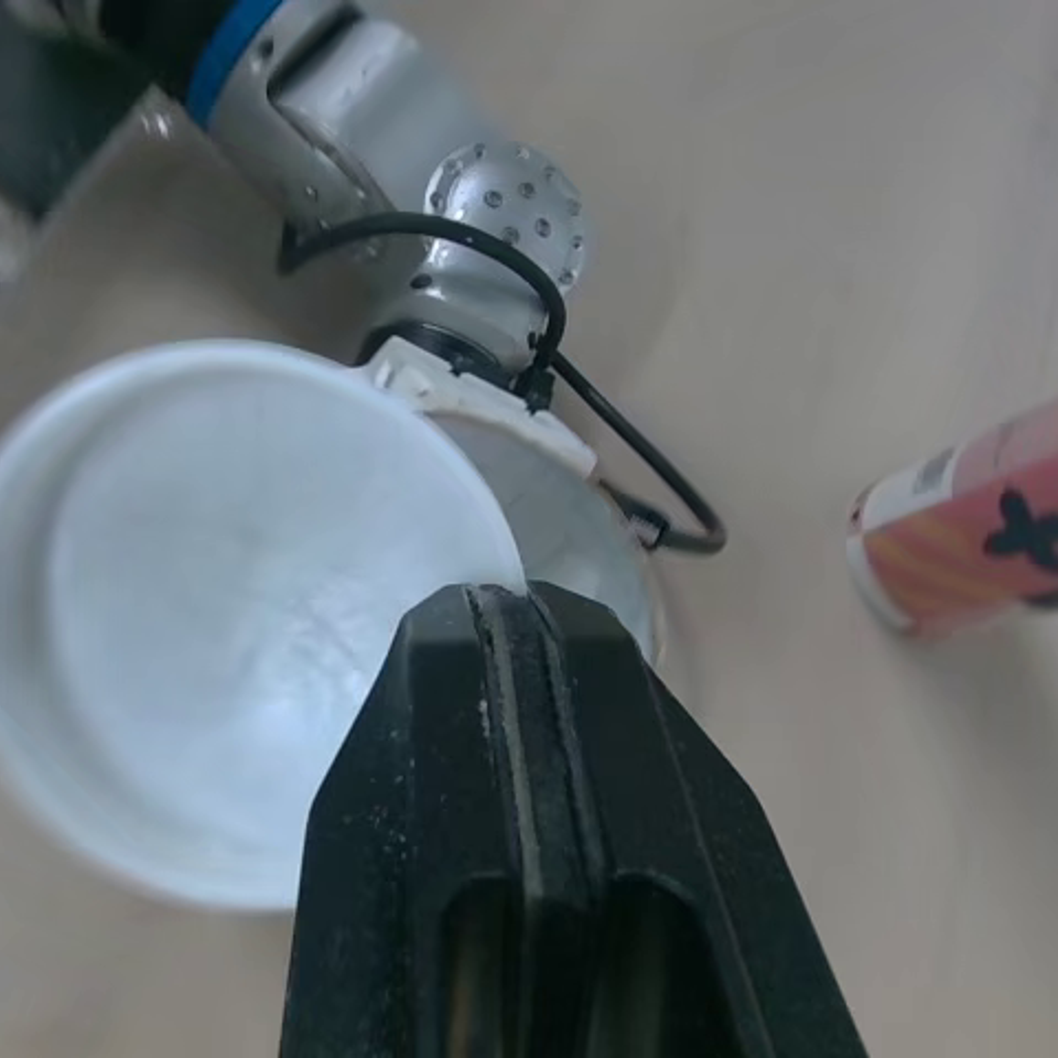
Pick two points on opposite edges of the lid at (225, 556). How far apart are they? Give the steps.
Real size ≈ 6.4 cm
Endpoints: (42, 820), (352, 375)
Size in the image = sqrt((352 - 42)^2 + (820 - 375)^2) = 542 px
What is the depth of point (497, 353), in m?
0.24
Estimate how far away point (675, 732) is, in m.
0.07
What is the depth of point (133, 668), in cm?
11.2
